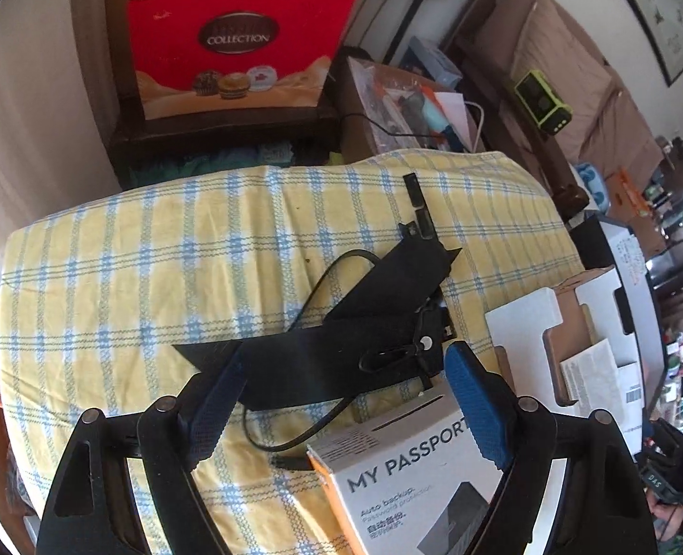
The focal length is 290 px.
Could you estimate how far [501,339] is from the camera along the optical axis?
187 mm

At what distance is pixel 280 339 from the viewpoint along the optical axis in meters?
0.14

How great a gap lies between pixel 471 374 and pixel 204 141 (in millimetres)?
522

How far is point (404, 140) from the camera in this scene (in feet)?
1.56

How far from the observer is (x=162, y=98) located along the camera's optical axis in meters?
0.34

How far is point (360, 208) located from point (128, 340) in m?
0.17

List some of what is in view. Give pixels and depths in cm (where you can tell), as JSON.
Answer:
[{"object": "black cable", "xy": [321, 426]}, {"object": "black folded insert", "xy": [350, 341], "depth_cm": 14.8}, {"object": "yellow checked cloth", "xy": [137, 270], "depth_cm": 14.2}]

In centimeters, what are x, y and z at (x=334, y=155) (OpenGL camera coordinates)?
(-1.6, 25.8, -58.1)

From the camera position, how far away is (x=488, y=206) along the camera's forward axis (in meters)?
0.25

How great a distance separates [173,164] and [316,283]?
469mm

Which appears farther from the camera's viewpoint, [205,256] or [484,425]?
[205,256]

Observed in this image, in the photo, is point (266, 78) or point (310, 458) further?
point (266, 78)

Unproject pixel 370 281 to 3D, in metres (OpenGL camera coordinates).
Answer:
(0.018, -0.003, -0.180)

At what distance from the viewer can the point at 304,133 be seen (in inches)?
19.89

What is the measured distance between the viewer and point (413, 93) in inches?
20.93

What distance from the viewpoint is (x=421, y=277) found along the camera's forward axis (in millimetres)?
182

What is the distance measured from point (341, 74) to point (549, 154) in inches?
17.85

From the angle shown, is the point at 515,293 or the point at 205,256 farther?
the point at 515,293
